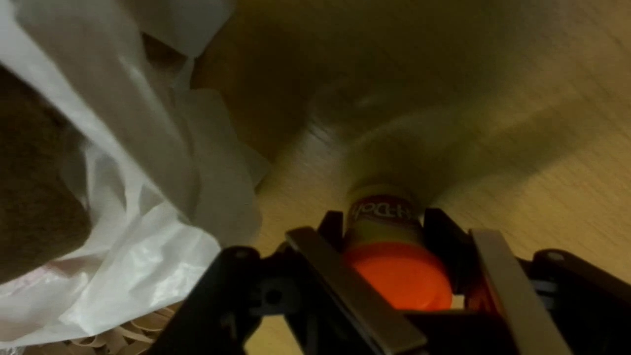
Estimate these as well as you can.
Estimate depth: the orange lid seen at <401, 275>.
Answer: 122 mm
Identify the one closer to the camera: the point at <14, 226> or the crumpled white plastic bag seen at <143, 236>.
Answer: the point at <14, 226>
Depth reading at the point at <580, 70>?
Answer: 138 mm
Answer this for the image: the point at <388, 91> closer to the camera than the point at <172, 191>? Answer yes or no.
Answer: no
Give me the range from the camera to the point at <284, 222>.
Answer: 214 mm
